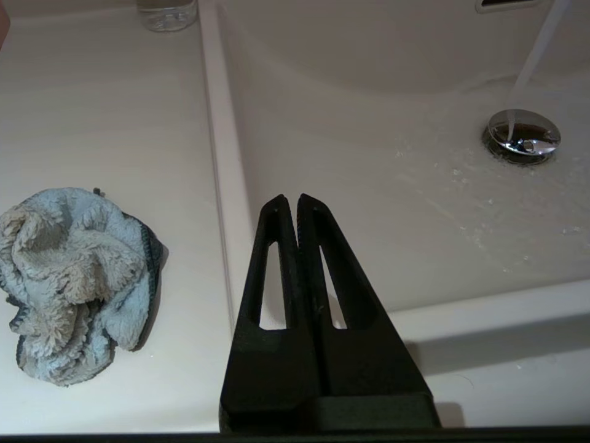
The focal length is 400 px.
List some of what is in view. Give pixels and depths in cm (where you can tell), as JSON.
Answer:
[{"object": "towel", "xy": [73, 280], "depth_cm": 19.8}, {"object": "sink basin", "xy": [386, 184]}]

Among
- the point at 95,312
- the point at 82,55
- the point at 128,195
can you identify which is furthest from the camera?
the point at 82,55

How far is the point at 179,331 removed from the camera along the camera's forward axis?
239 millimetres

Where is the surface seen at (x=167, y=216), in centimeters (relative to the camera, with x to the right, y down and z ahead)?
(-9.7, -0.4, 29.7)

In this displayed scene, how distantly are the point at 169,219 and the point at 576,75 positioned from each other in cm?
46.0

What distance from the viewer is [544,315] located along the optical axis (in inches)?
7.62

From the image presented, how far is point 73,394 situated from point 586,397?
281 millimetres

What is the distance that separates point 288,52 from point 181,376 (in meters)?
0.322

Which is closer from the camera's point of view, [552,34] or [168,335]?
[168,335]

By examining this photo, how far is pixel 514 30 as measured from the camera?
1.408ft

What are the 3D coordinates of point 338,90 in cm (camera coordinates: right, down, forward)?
(4.5, -13.9, 43.2)

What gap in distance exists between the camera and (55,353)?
0.649 feet

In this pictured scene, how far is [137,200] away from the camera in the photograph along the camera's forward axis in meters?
0.305

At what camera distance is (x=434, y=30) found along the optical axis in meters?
0.416

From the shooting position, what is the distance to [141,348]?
0.758 feet

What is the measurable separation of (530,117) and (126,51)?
427 millimetres

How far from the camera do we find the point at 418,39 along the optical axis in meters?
0.418

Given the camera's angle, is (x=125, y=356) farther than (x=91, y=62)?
No
